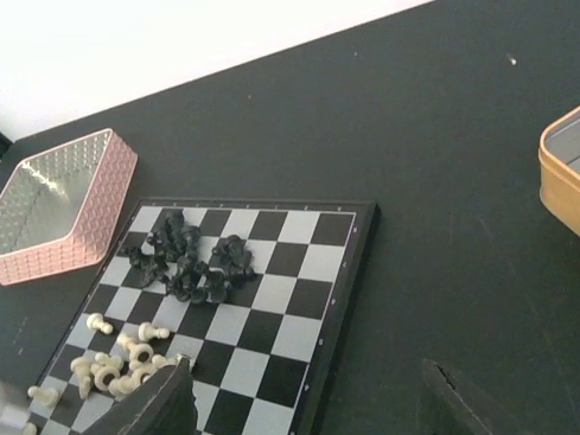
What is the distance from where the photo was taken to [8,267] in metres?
0.529

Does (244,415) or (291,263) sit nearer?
(244,415)

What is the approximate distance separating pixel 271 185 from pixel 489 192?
0.668 feet

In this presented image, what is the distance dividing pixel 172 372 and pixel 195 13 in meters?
0.628

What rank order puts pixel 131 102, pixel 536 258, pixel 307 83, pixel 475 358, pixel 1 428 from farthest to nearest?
pixel 131 102 → pixel 307 83 → pixel 536 258 → pixel 475 358 → pixel 1 428

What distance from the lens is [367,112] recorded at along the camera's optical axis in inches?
18.50

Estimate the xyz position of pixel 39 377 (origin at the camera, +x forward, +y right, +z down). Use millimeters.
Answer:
(424, -232, 148)

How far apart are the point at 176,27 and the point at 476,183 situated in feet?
1.556

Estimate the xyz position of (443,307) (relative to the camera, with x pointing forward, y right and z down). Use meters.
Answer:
(0.319, 0.106, 0.062)

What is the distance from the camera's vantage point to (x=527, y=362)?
27.7cm

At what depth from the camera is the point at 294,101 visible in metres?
0.534

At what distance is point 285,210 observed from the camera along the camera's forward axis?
415 millimetres

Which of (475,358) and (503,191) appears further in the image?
(503,191)

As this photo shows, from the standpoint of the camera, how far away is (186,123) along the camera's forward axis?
0.607 metres

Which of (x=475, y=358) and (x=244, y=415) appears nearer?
(x=475, y=358)

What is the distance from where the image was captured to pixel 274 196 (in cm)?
45.3

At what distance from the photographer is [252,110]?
560mm

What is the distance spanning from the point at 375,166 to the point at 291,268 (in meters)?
0.125

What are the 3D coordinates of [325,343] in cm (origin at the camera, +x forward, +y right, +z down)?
(32.4, 2.5, 8.8)

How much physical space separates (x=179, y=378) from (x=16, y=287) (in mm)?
566

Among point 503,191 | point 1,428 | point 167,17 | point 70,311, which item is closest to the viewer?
point 1,428

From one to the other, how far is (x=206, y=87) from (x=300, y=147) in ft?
0.760

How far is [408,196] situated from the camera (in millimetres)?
386
